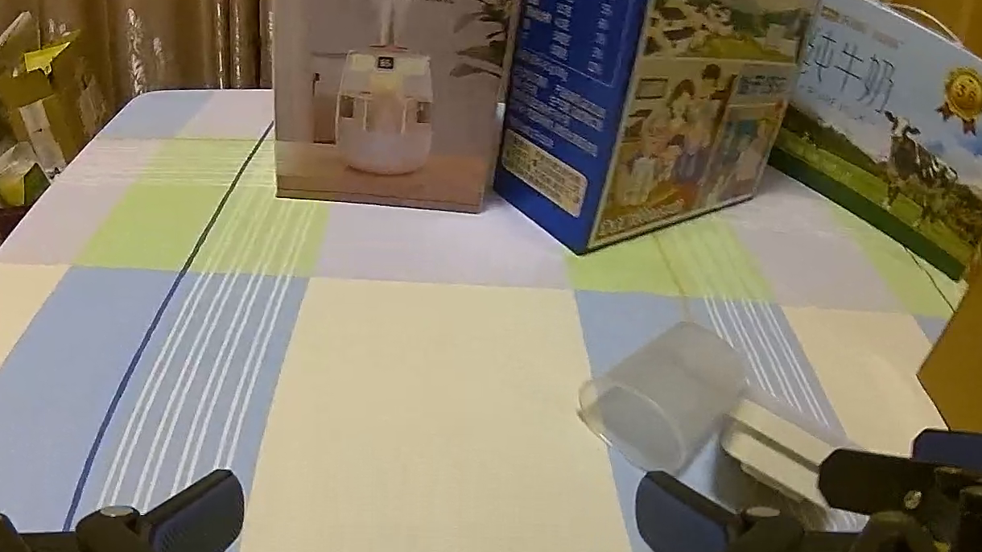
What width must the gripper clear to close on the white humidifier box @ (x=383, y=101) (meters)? 0.054 metres
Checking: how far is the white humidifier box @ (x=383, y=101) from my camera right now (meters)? 0.324 metres
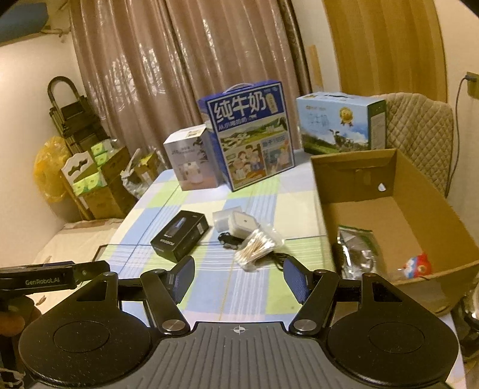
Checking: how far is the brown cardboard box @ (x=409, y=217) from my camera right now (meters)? 0.369 metres
